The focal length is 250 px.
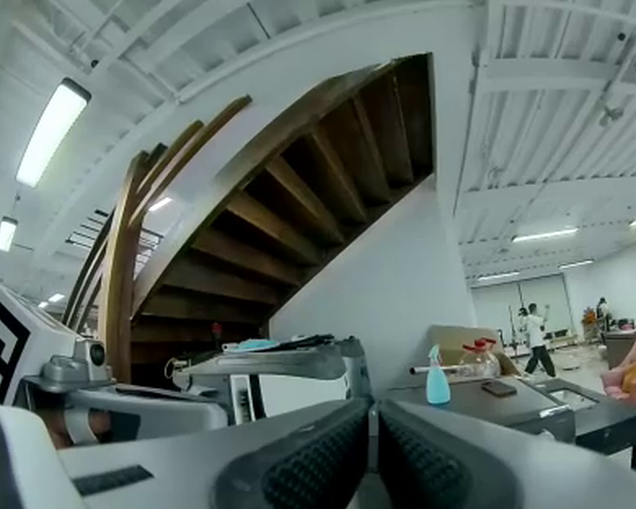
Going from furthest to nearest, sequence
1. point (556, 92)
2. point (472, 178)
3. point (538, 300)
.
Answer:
point (538, 300) > point (472, 178) > point (556, 92)

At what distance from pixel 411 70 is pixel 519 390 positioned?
1734 mm

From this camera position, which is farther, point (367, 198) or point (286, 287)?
point (286, 287)

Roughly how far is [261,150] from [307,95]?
377mm

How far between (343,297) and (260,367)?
4.567 feet

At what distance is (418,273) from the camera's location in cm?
204.3

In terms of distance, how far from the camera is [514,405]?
1.524 feet

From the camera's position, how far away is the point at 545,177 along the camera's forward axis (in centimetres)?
212.2

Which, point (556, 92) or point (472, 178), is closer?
point (556, 92)

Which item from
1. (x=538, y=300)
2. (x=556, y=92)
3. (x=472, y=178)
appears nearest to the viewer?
(x=556, y=92)

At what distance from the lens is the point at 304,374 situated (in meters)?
0.829

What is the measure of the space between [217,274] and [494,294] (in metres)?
5.297

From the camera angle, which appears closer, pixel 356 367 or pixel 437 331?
pixel 356 367

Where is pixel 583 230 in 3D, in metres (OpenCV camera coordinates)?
(4.878, -0.608, 2.901)

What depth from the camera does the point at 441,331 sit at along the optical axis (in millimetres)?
1761

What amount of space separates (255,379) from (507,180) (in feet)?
10.418

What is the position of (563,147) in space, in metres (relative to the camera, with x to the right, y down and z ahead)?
(2.405, -1.210, 1.615)

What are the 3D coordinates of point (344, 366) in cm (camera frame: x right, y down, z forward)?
(11.1, 52.8, 108.1)

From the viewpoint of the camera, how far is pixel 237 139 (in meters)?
1.306

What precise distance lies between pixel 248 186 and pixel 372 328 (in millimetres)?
1472

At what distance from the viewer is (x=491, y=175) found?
7.402 feet

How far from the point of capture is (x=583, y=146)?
1505mm

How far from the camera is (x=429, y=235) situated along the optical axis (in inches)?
82.98
